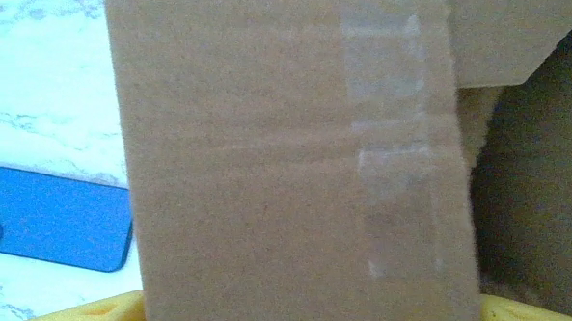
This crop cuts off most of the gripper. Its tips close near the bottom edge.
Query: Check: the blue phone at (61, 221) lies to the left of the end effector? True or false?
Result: True
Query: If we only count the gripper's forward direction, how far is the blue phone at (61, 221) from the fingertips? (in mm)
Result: Approx. 193 mm
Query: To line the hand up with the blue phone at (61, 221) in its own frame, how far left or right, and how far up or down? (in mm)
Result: 213 mm left, then 102 mm down
